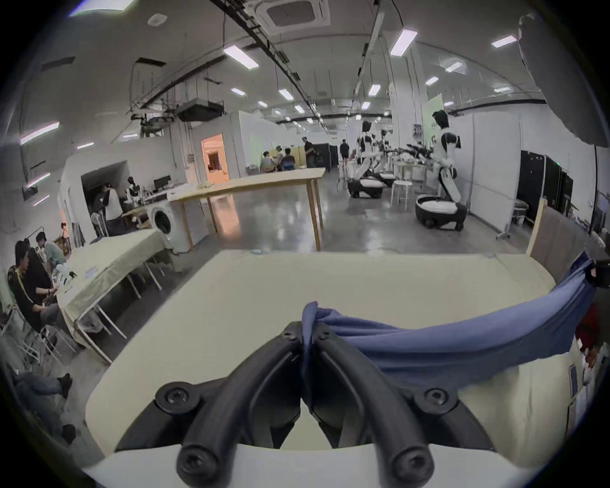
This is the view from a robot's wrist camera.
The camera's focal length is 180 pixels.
Q1. Give me the range from the camera to the point at (x=372, y=190).
A1. roughly 3.18 m

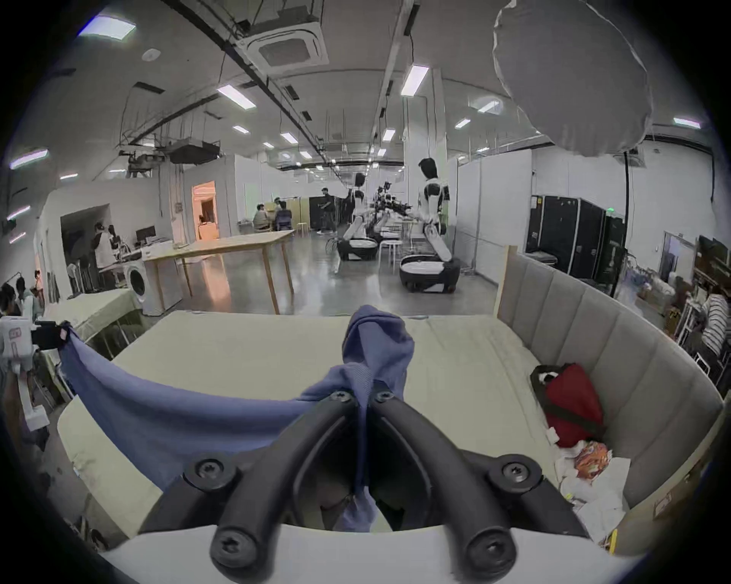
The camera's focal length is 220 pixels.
Q2. Give me the range from the camera to the point at (x=185, y=270).
A2. roughly 2.23 m

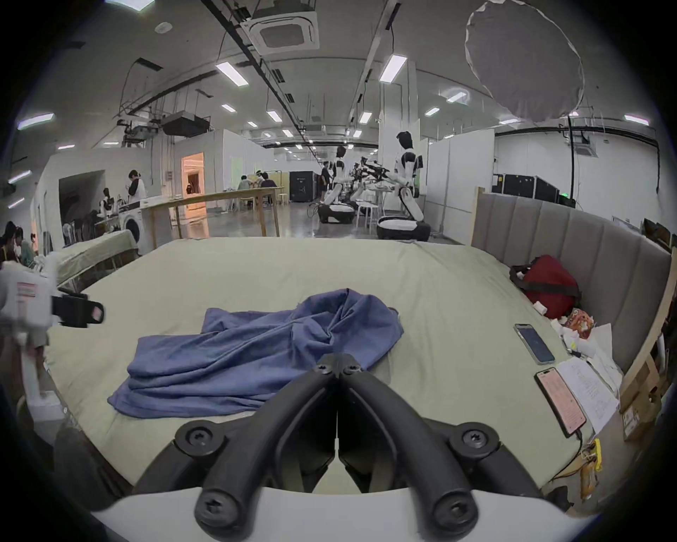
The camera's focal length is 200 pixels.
Q3. Give me the range from the camera to the point at (x=291, y=178).
A3. roughly 6.81 m

